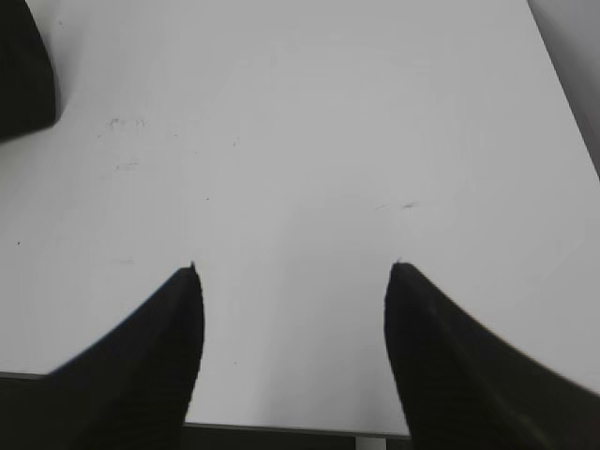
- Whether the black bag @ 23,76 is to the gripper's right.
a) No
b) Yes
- a)
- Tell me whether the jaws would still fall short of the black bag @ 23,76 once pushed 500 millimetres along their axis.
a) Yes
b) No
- b)
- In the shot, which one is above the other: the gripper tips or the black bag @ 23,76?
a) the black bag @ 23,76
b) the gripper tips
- a)
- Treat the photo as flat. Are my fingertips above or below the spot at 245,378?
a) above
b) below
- a)
